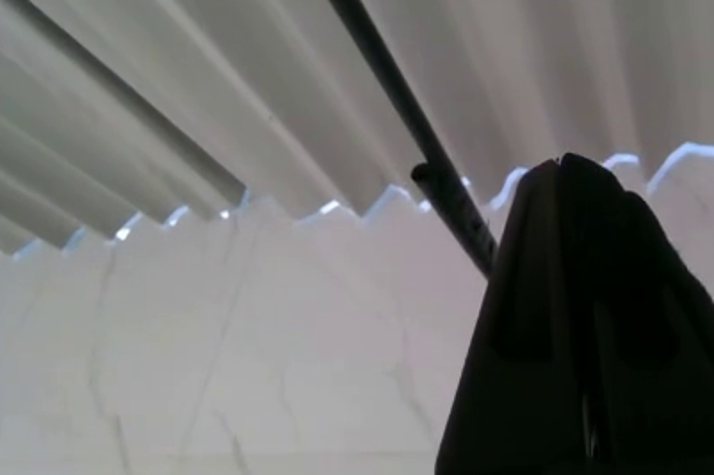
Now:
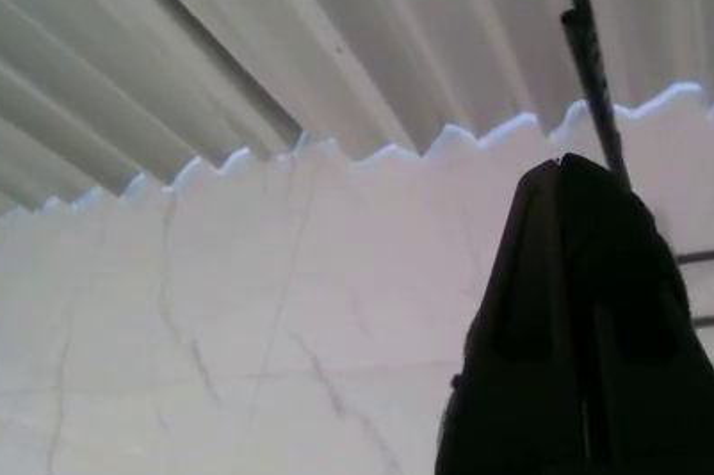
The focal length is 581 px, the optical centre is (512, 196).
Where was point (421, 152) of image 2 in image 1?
[360, 213]
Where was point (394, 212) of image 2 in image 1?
[327, 283]
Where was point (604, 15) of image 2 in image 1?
[531, 91]
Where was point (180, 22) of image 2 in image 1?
[108, 91]
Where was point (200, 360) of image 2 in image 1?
[121, 434]
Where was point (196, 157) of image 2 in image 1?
[138, 213]
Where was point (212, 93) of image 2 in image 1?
[148, 156]
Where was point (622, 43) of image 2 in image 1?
[555, 123]
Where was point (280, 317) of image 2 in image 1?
[205, 391]
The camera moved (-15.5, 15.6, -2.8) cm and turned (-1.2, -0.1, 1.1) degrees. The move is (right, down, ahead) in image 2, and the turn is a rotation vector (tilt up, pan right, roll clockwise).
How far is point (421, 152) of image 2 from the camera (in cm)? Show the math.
Match in image 1: (360, 213)
Lens distortion: small
Without the rotation = (360, 213) rotated by (1.2, 0.1, -1.1) degrees = (361, 204)
Shift in x = 361 - 421 = -60 px
Pixels from centre = 361 - 512 = -151 px
Depth = (focal length · move right - pixels from centre · move ahead) / shift = (581 · (-15.5) - (-151) · (-2.8)) / (-60) = (-9005.5 - 422.8) / (-60) = -9428.3 / (-60) = 157.1 cm
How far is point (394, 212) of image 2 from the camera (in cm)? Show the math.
Match in image 1: (327, 283)
Lens distortion: small
Without the rotation = (327, 283) rotated by (1.2, 0.1, -1.1) degrees = (330, 274)
Shift in x = 330 - 394 = -64 px
Pixels from centre = 330 - 512 = -182 px
Depth = (focal length · move right - pixels from centre · move ahead) / shift = (581 · (-15.5) - (-182) · (-2.8)) / (-64) = (-9005.5 - 509.6) / (-64) = -9515.1 / (-64) = 148.7 cm
